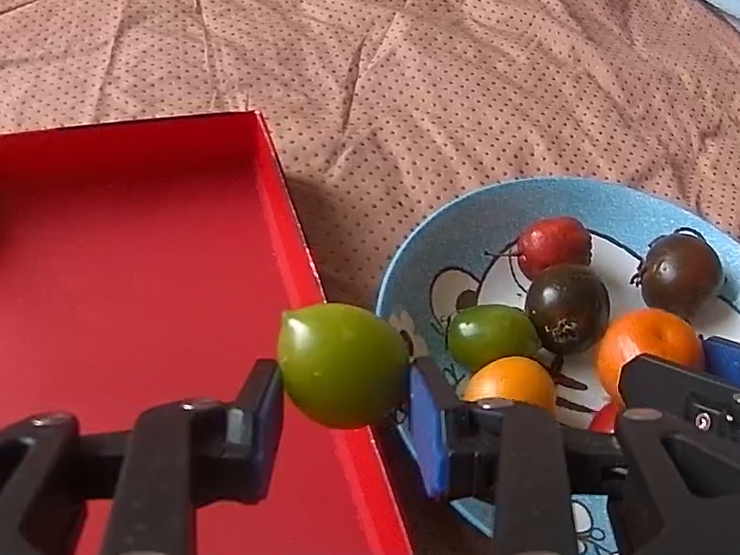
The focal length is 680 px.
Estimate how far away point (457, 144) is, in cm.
35.1
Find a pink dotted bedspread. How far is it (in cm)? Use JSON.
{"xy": [524, 46], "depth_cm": 41.7}
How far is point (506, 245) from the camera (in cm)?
30.9
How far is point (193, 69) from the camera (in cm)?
37.7
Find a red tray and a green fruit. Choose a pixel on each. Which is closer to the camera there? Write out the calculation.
Red tray: at (114, 272), depth ≈ 27.2 cm
Green fruit: at (342, 363), depth ≈ 14.4 cm
Comparison: 14.4 < 27.2
Answer: green fruit
